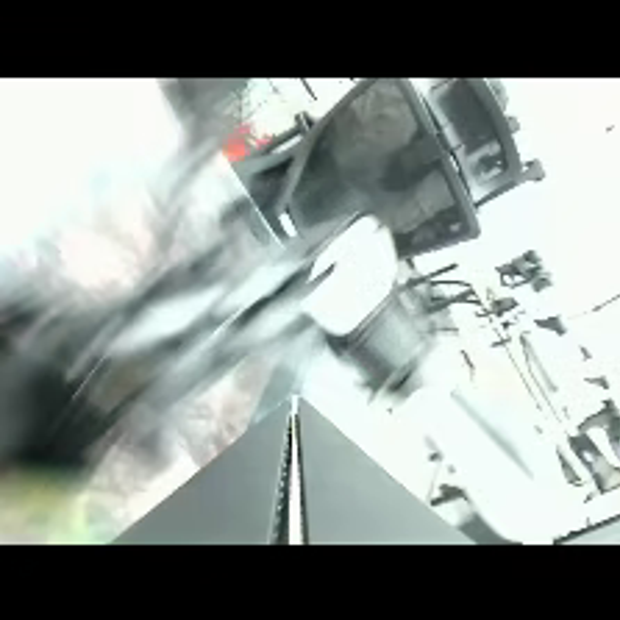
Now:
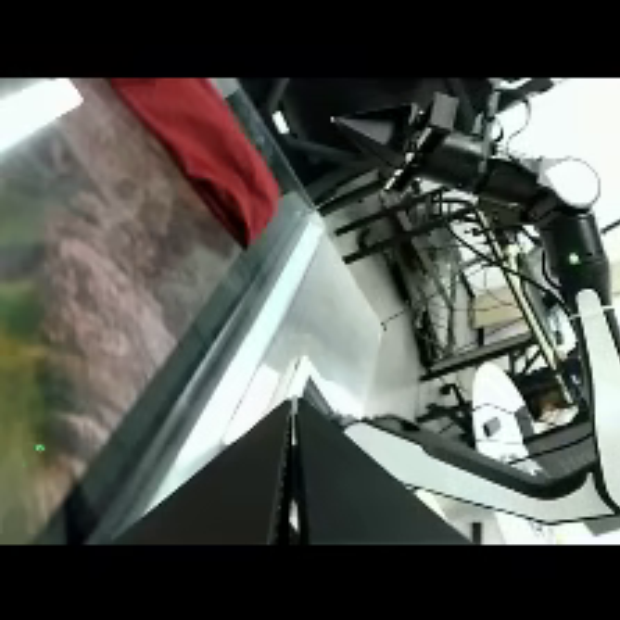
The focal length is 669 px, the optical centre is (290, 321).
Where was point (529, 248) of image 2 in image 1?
[530, 327]
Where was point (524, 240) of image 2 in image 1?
[524, 319]
